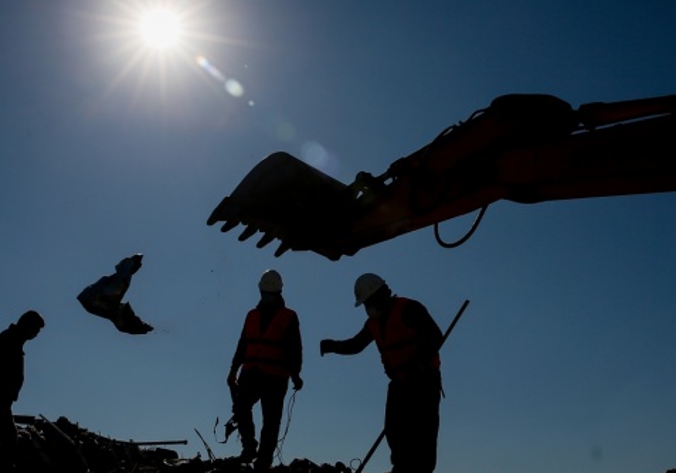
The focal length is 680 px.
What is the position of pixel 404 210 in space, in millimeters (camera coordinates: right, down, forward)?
(454, -178, 4641)

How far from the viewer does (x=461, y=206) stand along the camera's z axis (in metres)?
4.31

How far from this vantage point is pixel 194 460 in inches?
258

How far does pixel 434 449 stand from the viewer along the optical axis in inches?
219

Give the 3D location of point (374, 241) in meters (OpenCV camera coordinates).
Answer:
(0.27, 0.04, 4.96)

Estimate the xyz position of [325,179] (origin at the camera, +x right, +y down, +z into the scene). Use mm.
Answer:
(-98, -441, 5232)

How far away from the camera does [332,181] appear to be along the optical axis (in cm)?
524

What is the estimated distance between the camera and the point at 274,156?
5.20 meters

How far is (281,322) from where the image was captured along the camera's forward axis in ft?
22.6

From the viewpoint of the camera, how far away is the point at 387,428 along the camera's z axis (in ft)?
18.7

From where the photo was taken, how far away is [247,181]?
17.2 feet

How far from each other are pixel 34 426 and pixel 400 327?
19.0 ft

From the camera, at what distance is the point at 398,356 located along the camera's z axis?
5706mm
